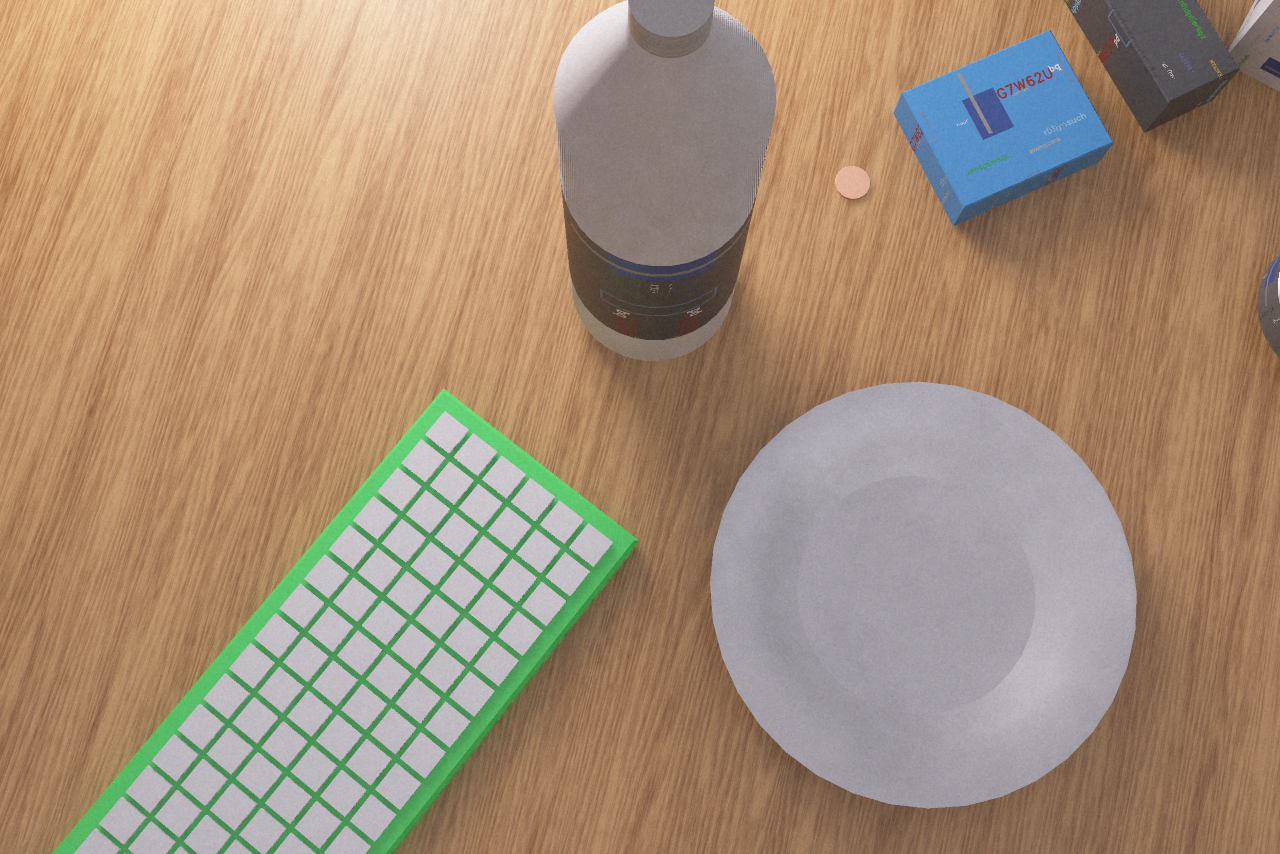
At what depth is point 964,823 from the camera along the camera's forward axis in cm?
77.4

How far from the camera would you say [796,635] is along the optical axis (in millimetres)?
788

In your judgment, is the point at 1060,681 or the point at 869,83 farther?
the point at 869,83

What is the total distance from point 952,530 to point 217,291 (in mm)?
411

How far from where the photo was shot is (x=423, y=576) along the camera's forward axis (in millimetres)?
781

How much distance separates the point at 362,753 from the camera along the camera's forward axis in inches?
29.95

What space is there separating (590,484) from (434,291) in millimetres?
135

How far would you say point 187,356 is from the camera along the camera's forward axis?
2.699ft

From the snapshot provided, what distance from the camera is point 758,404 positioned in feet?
2.69

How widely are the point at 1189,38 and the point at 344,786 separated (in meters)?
0.59

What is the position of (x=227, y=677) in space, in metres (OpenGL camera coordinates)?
(-0.205, -0.125, -0.768)

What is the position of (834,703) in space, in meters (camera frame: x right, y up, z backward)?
(0.098, -0.139, -0.778)

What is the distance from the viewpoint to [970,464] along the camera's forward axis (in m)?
0.81

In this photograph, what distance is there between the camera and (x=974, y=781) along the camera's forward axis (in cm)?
75.9

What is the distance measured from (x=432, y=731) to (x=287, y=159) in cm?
32.2
